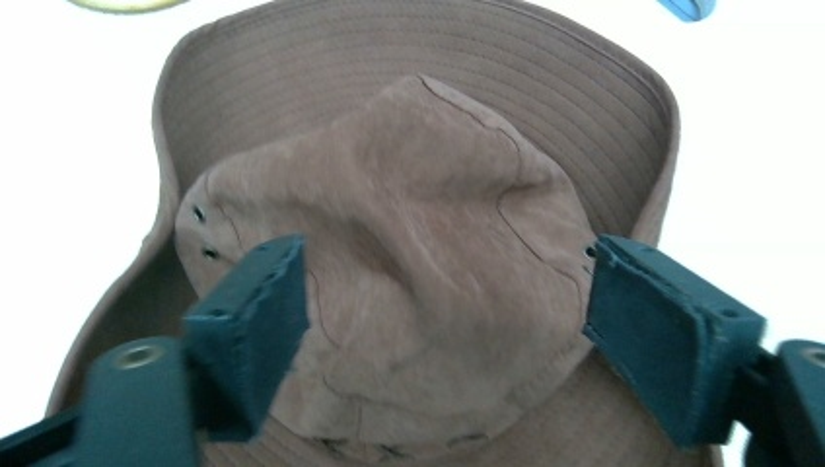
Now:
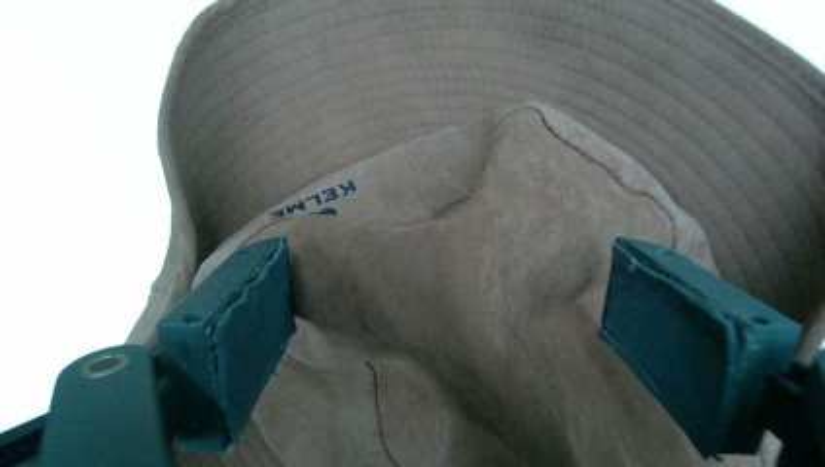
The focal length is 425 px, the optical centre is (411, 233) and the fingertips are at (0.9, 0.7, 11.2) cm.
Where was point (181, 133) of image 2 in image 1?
[170, 121]
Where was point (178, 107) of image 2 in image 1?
[166, 102]
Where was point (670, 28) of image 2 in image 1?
[537, 37]
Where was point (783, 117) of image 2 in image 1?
[623, 95]
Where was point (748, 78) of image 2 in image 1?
[596, 69]
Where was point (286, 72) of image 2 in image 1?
[253, 82]
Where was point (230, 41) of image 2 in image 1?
[208, 58]
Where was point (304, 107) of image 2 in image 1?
[267, 108]
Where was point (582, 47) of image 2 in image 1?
[477, 54]
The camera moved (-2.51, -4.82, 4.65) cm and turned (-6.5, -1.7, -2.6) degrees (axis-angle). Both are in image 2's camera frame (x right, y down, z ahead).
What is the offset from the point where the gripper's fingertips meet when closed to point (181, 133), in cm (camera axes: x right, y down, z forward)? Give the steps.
Same point in image 1: (170, 121)
Lens distortion: small
Without the rotation = (170, 121) rotated by (6.5, 1.7, 2.6) degrees = (184, 59)
Shift in y = 59 − 133 = -74 px
Pixels from centre = 59 − 233 = -174 px
Depth = (focal length × move down − pixels from centre × move ahead) ÷ shift = (425 × (-4.82) − (-174) × 4.65) ÷ (-74) = (-2048.5 − (-809.1)) ÷ (-74) = -1239.4 ÷ (-74) = 16.7 cm
Right of the camera = (x − centre x) × depth ÷ focal length = (181 − 411) × 16.7 ÷ 425 = -9.0 cm
Down from the camera = (y − centre y) × depth ÷ focal length = (133 − 233) × 16.7 ÷ 425 = -3.9 cm
Offset = (right, down, depth) − fingertips = (-9.0, -3.9, 16.7) − (0.9, 0.7, 11.2) = (-9.9, -4.6, 5.5) cm
Would closing now pinch that exact spot? no
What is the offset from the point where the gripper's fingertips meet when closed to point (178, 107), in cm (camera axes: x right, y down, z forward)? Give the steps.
Same point in image 1: (166, 102)
Lens distortion: small
Without the rotation = (166, 102) rotated by (6.5, 1.7, 2.6) degrees = (180, 39)
Shift in y = 39 − 107 = -68 px
Pixels from centre = 39 − 233 = -194 px
Depth = (focal length × move down − pixels from centre × move ahead) ÷ shift = (425 × (-4.82) − (-194) × 4.65) ÷ (-68) = (-2048.5 − (-902.1)) ÷ (-68) = -1146.4 ÷ (-68) = 16.9 cm
Right of the camera = (x − centre x) × depth ÷ focal length = (178 − 411) × 16.9 ÷ 425 = -9.3 cm
Down from the camera = (y − centre y) × depth ÷ focal length = (107 − 233) × 16.9 ÷ 425 = -5.0 cm
Offset = (right, down, depth) − fingertips = (-9.3, -5.0, 16.9) − (0.9, 0.7, 11.2) = (-10.2, -5.7, 5.7) cm
Would closing now pinch that exact spot? no
